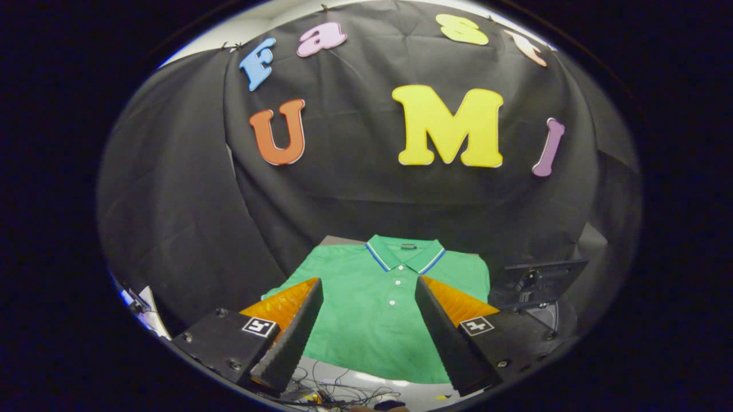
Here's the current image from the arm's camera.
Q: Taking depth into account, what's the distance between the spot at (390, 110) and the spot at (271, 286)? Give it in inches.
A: The distance is about 46.0 inches.
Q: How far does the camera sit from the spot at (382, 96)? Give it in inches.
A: Maybe 18.5 inches.
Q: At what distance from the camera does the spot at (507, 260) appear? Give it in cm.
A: I'd estimate 74.9 centimeters.
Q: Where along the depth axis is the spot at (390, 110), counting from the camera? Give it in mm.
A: Close to 494 millimeters.
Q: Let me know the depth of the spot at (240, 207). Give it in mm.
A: Maybe 724 millimeters.
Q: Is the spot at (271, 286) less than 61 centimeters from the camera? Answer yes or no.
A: no
